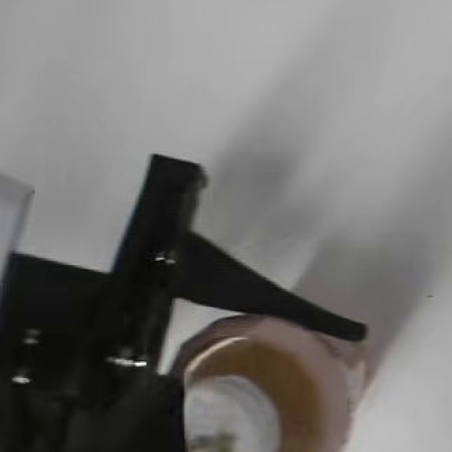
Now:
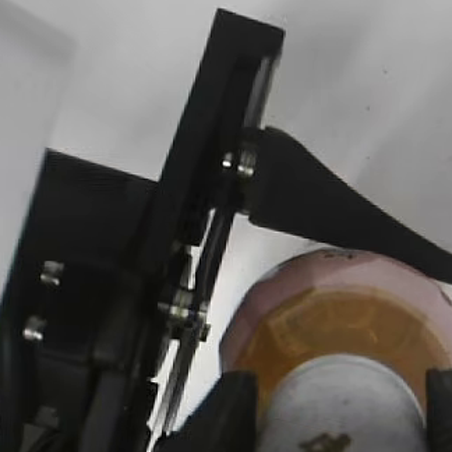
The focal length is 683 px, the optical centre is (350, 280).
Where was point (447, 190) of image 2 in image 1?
[383, 272]
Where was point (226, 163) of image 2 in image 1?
[159, 258]
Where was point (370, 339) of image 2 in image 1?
[249, 367]
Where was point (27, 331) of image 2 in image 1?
[18, 377]
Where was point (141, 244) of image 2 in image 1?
[96, 316]
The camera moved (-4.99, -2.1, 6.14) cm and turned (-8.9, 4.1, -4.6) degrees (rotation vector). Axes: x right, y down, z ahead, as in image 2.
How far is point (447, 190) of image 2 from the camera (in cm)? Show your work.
Same point in image 1: (383, 272)
Lens distortion: small
With the camera's turn undone = (383, 272) rotated by (8.9, -4.1, 4.6) degrees = (339, 166)
Parallax in x = 339 − 447 = -108 px
Pixels from centre = 339 − 350 = -11 px
Depth = (focal length × move right − pixels from centre × move ahead) / parallax = (683 × (-4.99) − (-11) × 6.14) / (-108) = (-3408.17 − (-67.54)) / (-108) = -3340.63 / (-108) = 30.9 cm
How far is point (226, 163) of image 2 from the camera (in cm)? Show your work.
Same point in image 1: (159, 258)
Lens distortion: small
With the camera's turn undone = (159, 258) rotated by (8.9, -4.1, 4.6) degrees = (108, 131)
Parallax in x = 108 − 226 = -118 px
Pixels from centre = 108 − 350 = -242 px
Depth = (focal length × move right − pixels from centre × move ahead) / parallax = (683 × (-4.99) − (-242) × 6.14) / (-118) = (-3408.17 − (-1485.88)) / (-118) = -1922.29 / (-118) = 16.3 cm
